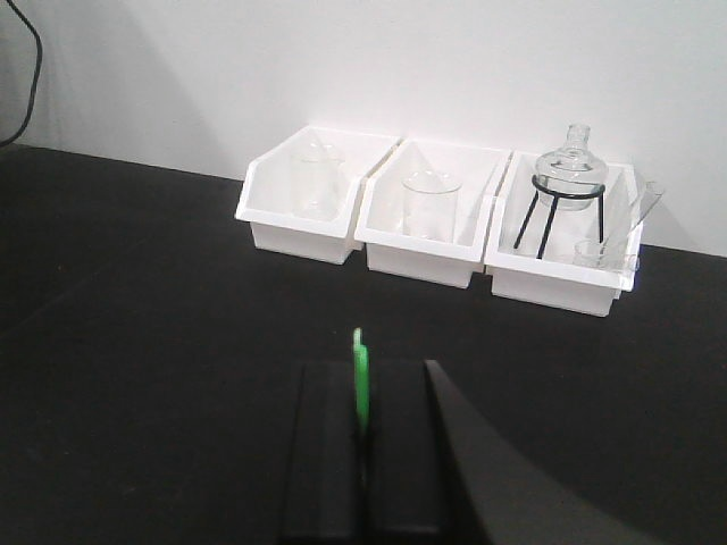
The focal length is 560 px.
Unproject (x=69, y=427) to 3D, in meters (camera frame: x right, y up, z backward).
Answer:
(-0.251, -0.150, -0.486)

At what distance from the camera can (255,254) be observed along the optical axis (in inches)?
29.42

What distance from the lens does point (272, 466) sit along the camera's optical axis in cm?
45.4

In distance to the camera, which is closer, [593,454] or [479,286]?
[593,454]

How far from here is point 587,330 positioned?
0.617 m

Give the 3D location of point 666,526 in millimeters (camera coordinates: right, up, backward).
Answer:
(222, -200, -414)

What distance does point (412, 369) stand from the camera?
11.7 cm

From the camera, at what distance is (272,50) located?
85.0cm

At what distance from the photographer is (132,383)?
0.534 metres

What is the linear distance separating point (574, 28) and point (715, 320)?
38.8cm

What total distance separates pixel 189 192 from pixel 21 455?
534mm

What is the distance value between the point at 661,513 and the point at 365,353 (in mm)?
409

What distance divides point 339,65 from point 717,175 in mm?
533

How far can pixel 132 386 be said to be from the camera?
0.529m

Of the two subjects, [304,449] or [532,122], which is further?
[532,122]

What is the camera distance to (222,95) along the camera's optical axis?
0.913 m

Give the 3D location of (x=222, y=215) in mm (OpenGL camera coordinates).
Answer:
(-213, 58, -850)

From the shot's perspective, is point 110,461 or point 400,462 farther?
point 110,461

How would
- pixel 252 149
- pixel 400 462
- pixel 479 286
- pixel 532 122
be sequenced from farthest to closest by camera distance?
pixel 252 149 > pixel 532 122 > pixel 479 286 > pixel 400 462

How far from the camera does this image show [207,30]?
0.867m

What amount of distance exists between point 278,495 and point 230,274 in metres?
0.334

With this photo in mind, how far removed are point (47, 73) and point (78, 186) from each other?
0.785 ft

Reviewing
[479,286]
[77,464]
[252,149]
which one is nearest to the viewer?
[77,464]
